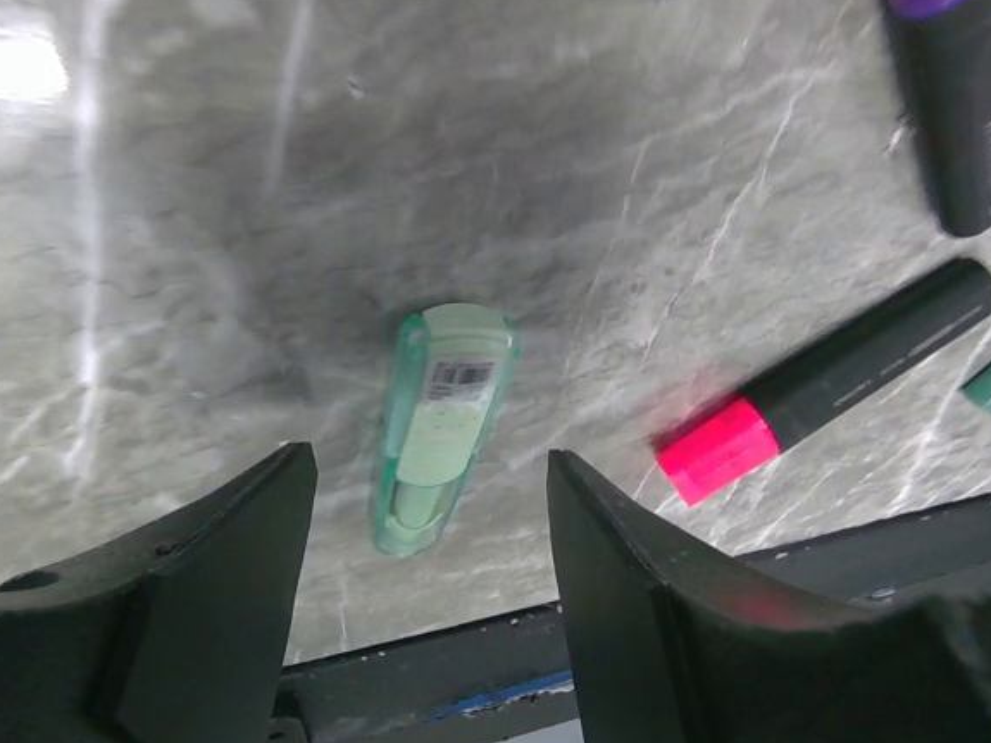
the pink-black highlighter at <805, 392> sideways distance from gripper: Right by 0.106 m.
side offset from the gripper to the purple highlighter at <947, 6>: Right by 0.092 m.
forward distance from fingertips along the tool axis to the pink-black highlighter at <805, 392>: 0.040 m.
end effector advance needed to reach the purple highlighter at <947, 6>: 0.047 m.
